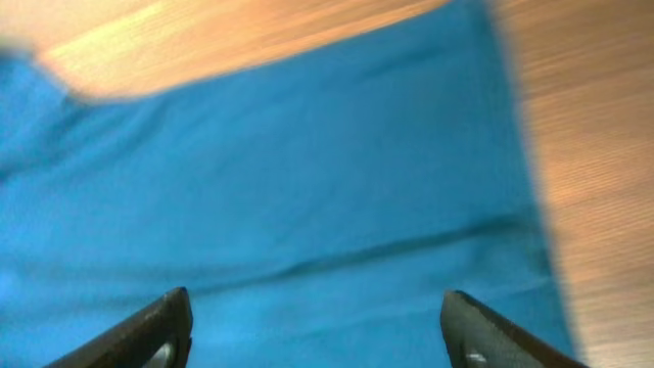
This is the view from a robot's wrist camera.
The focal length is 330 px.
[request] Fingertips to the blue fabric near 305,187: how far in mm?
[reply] 180
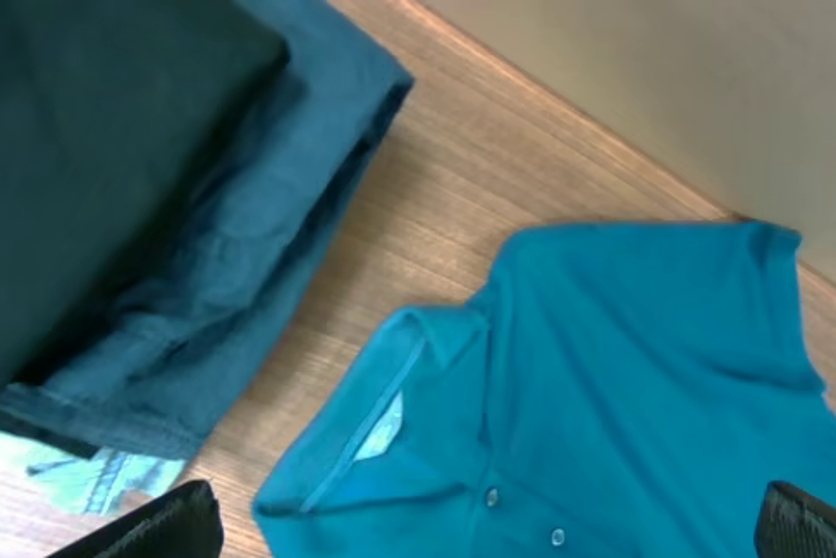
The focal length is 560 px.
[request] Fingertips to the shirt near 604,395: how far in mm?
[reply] 341
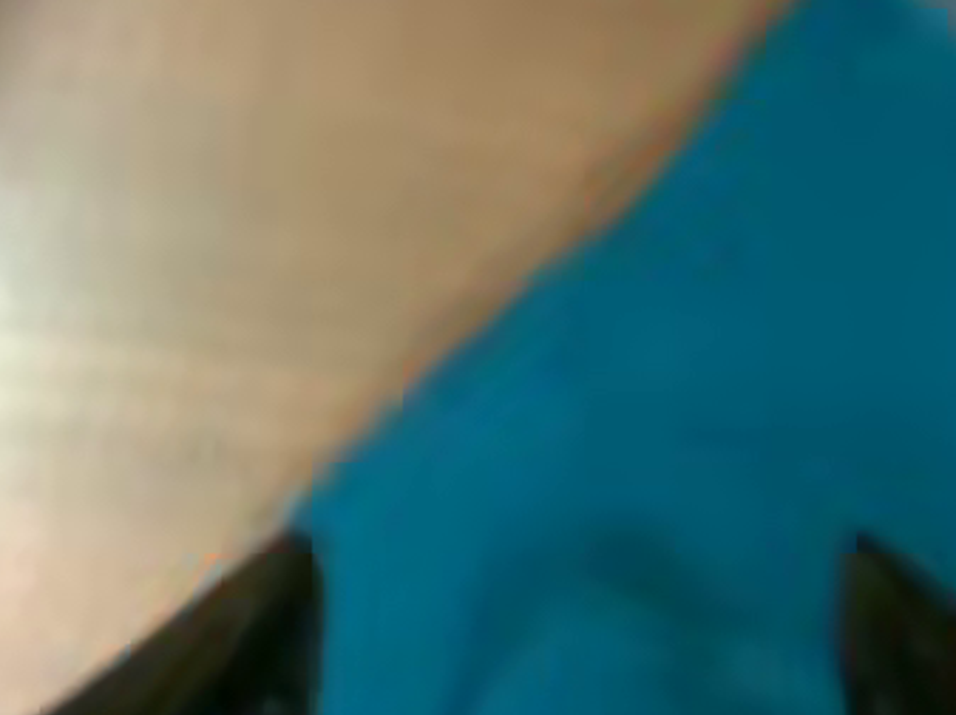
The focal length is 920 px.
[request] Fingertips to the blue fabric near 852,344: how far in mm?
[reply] 192
